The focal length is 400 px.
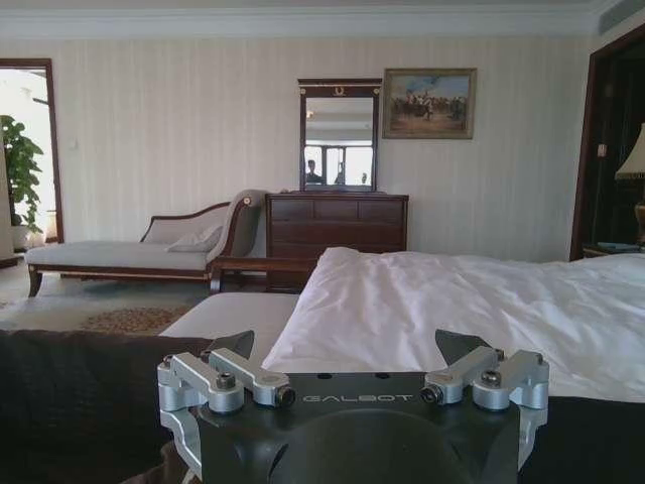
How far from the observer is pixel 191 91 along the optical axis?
3618 mm

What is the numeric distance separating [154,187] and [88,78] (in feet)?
3.78

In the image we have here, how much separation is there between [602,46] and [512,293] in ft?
10.81

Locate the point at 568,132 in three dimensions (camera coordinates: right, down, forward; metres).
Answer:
(2.154, -1.013, 3.476)

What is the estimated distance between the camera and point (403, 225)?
10.507ft

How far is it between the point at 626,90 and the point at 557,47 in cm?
65.2

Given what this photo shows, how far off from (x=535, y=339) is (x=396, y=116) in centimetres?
311.0

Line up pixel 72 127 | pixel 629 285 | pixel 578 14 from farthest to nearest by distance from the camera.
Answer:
pixel 72 127, pixel 578 14, pixel 629 285

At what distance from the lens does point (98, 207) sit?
3.79 metres

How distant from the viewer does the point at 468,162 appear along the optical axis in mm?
3571

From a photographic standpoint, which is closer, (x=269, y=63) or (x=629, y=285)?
(x=629, y=285)

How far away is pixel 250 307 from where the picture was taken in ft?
5.05

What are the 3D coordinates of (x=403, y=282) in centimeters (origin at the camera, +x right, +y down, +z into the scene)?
(23.4, 10.4, 117.2)

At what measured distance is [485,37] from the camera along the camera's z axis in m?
3.42

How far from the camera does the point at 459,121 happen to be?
3.52m

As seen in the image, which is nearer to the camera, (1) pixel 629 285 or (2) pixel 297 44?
(1) pixel 629 285

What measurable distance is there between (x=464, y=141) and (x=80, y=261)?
11.036 ft

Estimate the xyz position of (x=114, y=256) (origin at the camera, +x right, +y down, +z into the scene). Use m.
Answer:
(-1.631, 0.070, 3.080)

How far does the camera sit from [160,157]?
3.71 meters

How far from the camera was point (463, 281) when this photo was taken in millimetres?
1193

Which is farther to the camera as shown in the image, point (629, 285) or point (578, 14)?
point (578, 14)

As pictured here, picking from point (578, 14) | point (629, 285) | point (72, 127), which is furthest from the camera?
point (72, 127)

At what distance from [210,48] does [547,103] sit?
3030 millimetres
